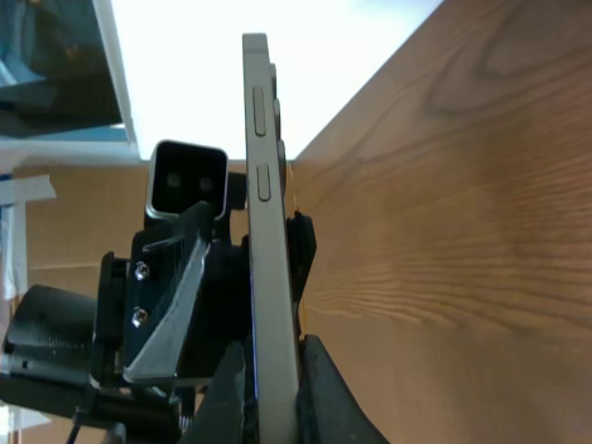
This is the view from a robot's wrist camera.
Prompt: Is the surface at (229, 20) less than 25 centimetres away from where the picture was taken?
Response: No

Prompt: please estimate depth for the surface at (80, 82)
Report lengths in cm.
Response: 69.8 centimetres

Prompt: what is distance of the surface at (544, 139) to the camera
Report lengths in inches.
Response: 13.6 inches

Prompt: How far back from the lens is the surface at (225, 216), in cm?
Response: 23.0 centimetres

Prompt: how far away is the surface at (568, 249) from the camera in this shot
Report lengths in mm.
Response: 330 millimetres

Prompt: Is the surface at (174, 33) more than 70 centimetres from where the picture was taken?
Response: No

